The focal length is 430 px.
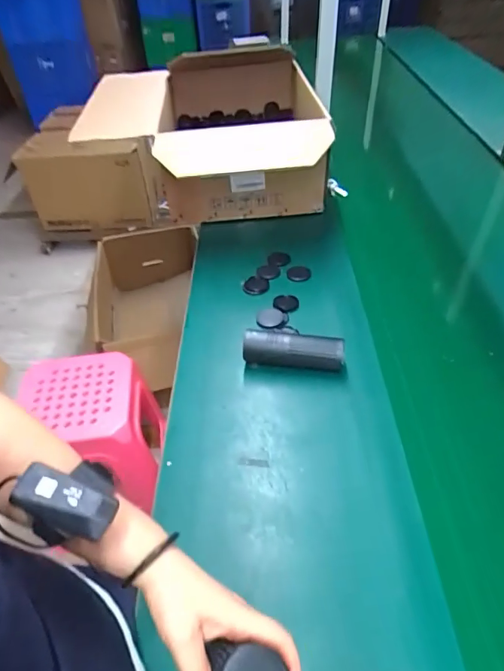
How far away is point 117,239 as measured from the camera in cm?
188.3

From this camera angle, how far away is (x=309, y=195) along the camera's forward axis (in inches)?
42.85

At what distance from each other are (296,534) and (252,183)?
813mm

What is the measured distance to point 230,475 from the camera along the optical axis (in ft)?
1.928

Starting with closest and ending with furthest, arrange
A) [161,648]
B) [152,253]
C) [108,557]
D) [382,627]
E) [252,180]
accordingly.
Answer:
[108,557] → [161,648] → [382,627] → [252,180] → [152,253]

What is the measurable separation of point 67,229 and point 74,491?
243.4 centimetres

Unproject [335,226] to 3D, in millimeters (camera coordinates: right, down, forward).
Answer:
(204, -268, 1107)

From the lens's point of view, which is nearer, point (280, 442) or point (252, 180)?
point (280, 442)

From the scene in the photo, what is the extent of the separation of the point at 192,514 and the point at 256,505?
0.085 metres

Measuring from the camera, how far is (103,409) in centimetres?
103.9

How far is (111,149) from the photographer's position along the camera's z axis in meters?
2.156

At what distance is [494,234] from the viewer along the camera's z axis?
148.3 cm

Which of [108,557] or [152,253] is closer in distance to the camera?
[108,557]

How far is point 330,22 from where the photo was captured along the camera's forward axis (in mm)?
1211

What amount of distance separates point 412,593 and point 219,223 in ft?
2.938

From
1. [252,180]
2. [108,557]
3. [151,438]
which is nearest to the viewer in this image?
[108,557]

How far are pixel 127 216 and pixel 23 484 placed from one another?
240.4 centimetres

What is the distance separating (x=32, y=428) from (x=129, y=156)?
2.055 m

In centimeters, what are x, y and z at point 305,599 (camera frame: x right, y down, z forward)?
(6.2, 31.6, 48.9)

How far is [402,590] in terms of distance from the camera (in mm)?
596

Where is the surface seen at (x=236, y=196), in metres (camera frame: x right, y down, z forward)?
(-0.042, -0.341, 1.095)

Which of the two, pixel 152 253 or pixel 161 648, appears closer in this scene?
pixel 161 648

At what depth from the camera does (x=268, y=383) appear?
0.720m
